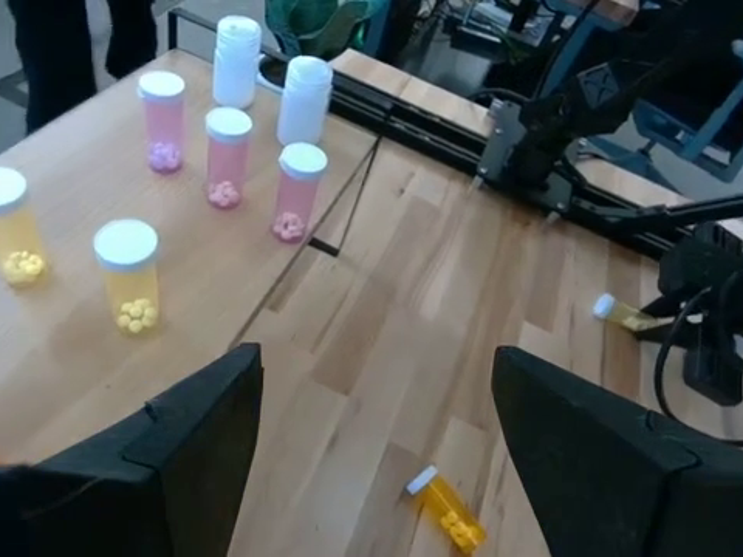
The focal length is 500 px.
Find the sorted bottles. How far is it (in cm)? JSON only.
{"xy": [129, 274], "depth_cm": 22.2}
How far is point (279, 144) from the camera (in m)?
0.378
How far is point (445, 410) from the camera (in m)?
0.441
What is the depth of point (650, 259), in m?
0.643
